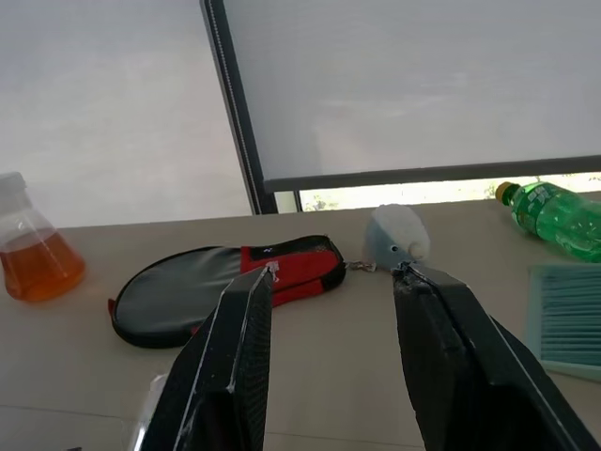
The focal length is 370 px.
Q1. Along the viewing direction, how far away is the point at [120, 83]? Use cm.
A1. Looks like 81.1 cm.

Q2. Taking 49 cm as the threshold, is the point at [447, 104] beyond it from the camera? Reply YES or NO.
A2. YES

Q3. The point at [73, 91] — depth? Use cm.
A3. Depth: 84.0 cm.

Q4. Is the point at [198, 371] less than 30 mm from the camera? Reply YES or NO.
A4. NO

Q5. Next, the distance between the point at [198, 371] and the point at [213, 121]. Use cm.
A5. Estimated: 80.3 cm.

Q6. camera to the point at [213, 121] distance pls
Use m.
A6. Approximately 0.806 m.

